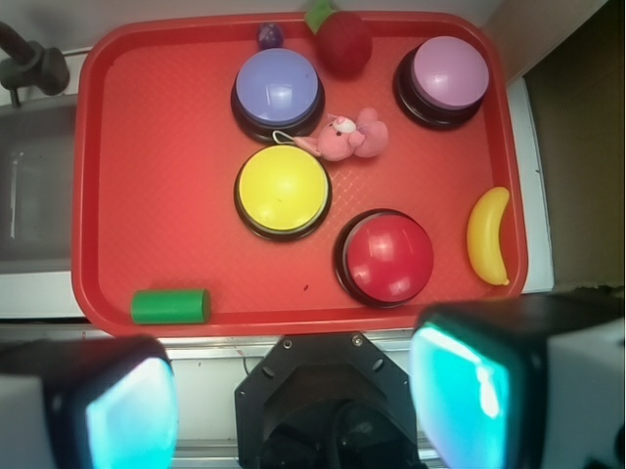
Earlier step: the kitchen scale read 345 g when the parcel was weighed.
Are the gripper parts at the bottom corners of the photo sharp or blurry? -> Blurry
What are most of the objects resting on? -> A red tray
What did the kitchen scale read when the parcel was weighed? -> 345 g
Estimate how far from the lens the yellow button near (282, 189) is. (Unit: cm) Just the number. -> 25.9
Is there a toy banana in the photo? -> Yes, there is
